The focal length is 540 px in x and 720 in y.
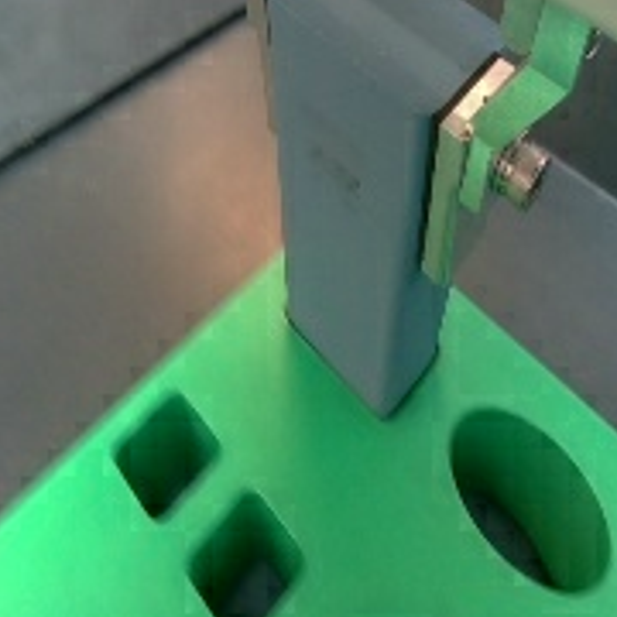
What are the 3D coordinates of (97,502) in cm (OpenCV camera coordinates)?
(-6.6, 4.5, 17.2)

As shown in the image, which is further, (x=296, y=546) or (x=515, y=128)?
(x=296, y=546)

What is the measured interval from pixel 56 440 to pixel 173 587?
0.105 metres

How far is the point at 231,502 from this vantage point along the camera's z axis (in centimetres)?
17.2

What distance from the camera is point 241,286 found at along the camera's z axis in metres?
0.277

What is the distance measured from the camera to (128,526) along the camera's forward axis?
16.8cm

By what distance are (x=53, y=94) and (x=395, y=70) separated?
0.290m

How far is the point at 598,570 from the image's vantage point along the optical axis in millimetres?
169

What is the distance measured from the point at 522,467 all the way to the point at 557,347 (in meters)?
0.082

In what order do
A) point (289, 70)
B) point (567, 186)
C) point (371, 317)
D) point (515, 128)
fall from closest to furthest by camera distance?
1. point (515, 128)
2. point (289, 70)
3. point (371, 317)
4. point (567, 186)

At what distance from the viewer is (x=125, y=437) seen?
0.183 m

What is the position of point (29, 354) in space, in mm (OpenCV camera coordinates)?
(-130, 16, 257)

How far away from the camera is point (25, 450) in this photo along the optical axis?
235 mm

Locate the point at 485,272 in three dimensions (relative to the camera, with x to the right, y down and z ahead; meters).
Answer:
(0.095, -0.015, 0.282)

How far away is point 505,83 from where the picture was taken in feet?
0.329

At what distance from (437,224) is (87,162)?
261mm

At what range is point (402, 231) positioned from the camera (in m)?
0.125

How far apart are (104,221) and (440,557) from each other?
22.4 centimetres

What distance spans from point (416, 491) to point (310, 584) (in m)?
0.040

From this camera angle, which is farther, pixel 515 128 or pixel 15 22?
pixel 15 22

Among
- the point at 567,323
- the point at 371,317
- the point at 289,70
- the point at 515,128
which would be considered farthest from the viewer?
the point at 567,323

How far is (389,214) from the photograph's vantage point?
12.5 cm

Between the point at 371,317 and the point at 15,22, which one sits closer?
the point at 371,317
